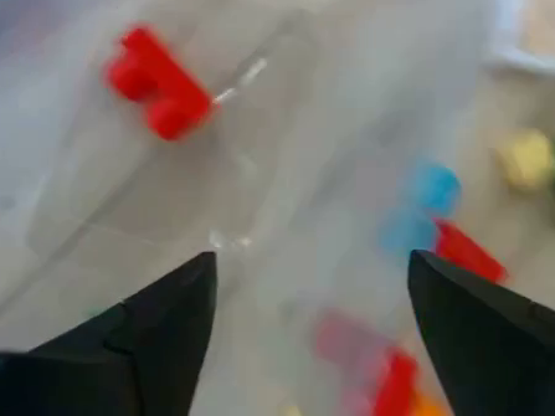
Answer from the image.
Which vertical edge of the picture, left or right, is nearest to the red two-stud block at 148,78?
Left
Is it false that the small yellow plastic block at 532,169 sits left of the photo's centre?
Yes
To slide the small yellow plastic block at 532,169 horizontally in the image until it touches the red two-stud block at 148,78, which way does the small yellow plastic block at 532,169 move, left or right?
Left
